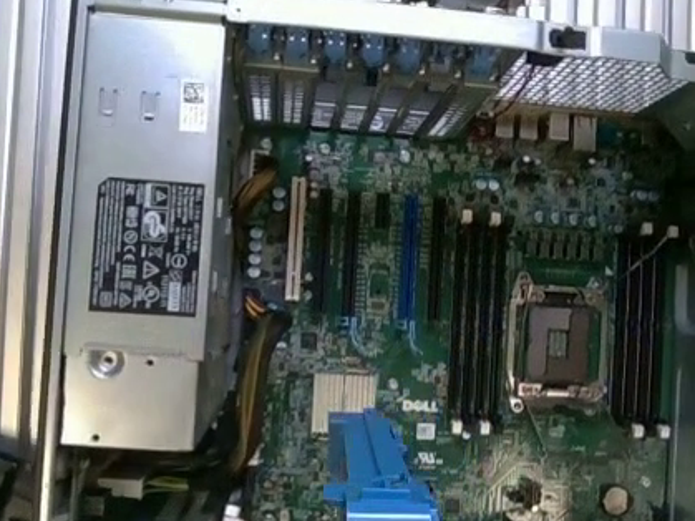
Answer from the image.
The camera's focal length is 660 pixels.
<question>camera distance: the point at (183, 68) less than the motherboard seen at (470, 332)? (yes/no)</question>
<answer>Yes</answer>
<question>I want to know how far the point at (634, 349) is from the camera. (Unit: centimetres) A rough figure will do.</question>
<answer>That's 49 cm.</answer>
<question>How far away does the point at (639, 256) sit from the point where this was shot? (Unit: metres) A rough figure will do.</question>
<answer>Its depth is about 0.49 m.</answer>
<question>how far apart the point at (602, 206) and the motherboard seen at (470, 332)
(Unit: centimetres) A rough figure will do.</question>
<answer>Somewhere around 14 cm.</answer>
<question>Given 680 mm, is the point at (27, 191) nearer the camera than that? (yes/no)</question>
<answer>Yes</answer>
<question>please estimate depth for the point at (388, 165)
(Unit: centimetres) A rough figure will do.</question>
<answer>About 48 cm.</answer>
